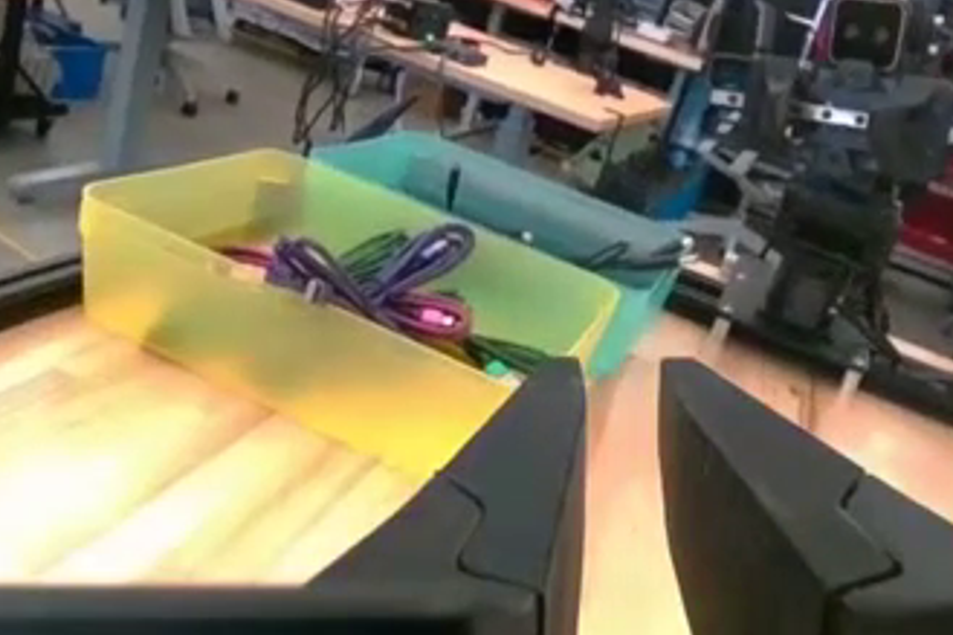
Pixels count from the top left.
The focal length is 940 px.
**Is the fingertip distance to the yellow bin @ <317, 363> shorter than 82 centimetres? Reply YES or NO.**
YES

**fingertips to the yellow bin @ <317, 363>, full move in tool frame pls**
11.5 centimetres left, 14.6 centimetres down, 29.4 centimetres forward

